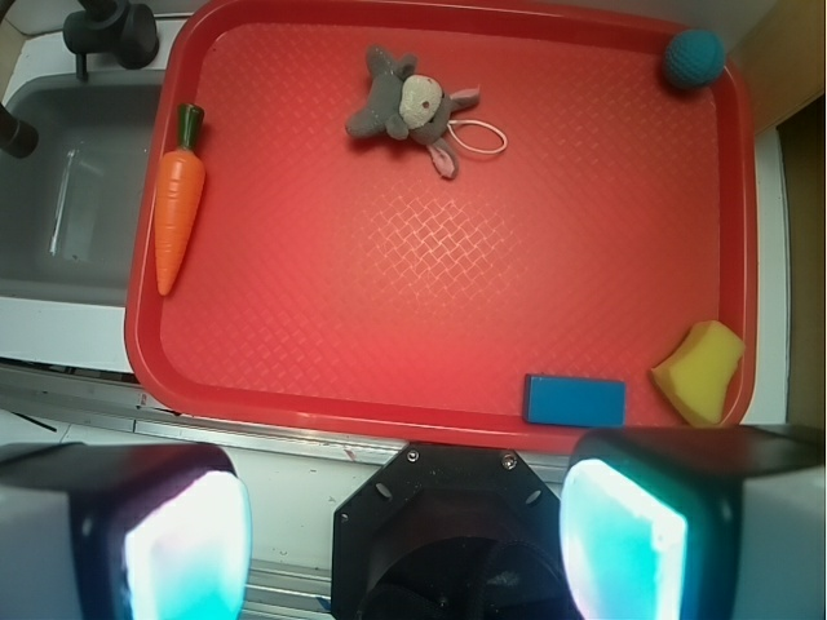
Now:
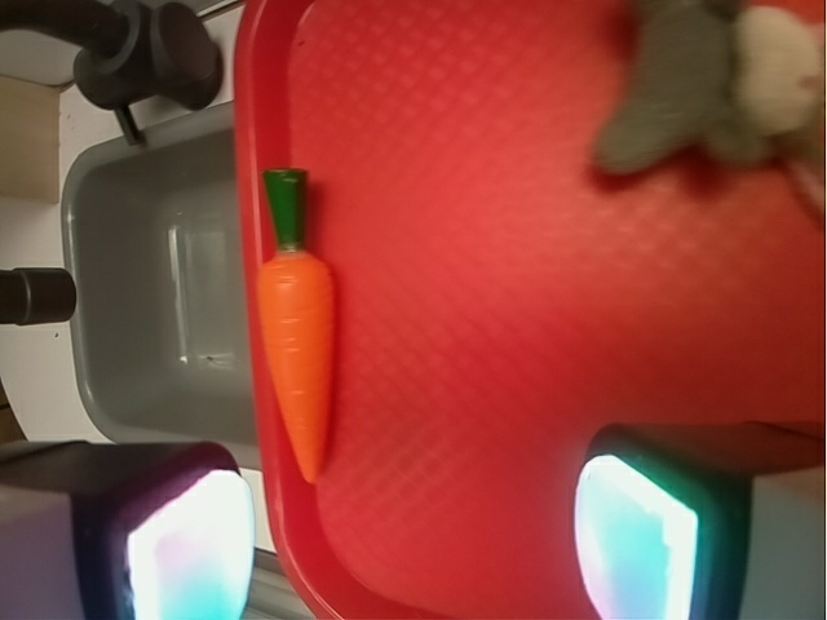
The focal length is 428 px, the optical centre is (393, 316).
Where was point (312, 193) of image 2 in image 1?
[202, 128]
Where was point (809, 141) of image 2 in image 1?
[433, 135]
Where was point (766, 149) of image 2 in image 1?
[413, 136]
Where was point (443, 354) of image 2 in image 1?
[262, 224]
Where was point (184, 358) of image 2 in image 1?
[53, 250]
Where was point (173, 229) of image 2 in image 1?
[73, 152]
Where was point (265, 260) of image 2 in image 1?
[167, 151]
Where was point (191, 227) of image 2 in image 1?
[87, 156]
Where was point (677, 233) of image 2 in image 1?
[382, 175]
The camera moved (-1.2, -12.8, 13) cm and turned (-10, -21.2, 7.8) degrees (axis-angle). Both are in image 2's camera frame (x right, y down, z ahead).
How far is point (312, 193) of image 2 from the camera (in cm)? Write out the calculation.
Same point in image 1: (202, 128)
Lens distortion: small
With the camera's turn undone = (202, 128) rotated by (10, 21.2, -7.8) degrees = (335, 73)
Parallax in y = 73 - 193 = -120 px
Pixels from centre = 73 - 316 = -243 px
Depth = (focal length * move down - pixels from centre * move ahead) / parallax = (428 * (-12.8) - (-243) * 13) / (-120) = (-5478.4 - (-3159)) / (-120) = -2319.4 / (-120) = 19.3 cm
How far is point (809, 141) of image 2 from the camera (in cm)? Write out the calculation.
Same point in image 1: (433, 135)
Lens distortion: too large to triangulate
Depth by eye: about 10.2 cm
